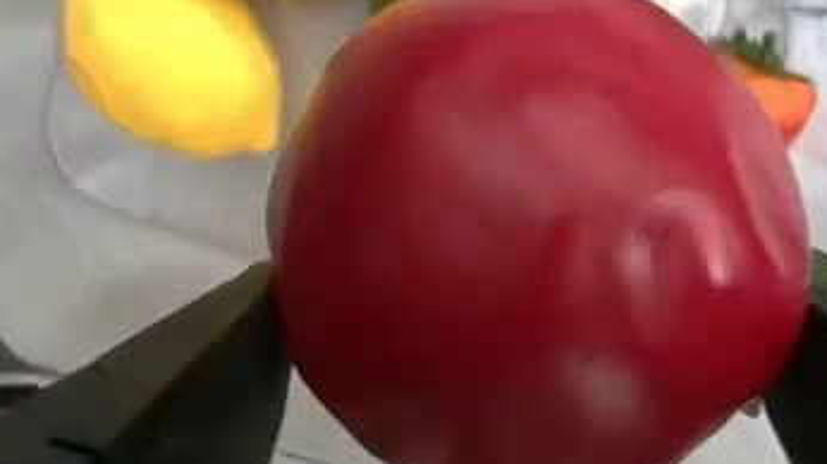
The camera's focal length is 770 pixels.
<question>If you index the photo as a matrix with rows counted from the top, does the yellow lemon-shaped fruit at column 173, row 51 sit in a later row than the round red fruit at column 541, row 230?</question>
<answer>no</answer>
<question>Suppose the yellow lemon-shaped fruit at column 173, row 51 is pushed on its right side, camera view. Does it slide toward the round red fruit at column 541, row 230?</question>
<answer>no</answer>
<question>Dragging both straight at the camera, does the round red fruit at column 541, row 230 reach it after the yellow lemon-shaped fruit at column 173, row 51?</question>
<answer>no</answer>
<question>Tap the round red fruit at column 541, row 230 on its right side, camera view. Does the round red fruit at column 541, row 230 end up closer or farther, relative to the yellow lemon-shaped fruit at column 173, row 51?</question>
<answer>closer</answer>
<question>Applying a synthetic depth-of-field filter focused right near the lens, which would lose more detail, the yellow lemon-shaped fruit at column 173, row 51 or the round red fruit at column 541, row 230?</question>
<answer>the yellow lemon-shaped fruit</answer>
